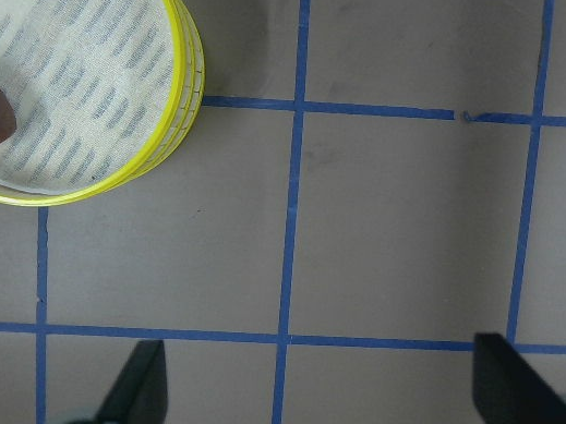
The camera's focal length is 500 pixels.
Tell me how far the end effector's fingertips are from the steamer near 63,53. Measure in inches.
about 13.0 in

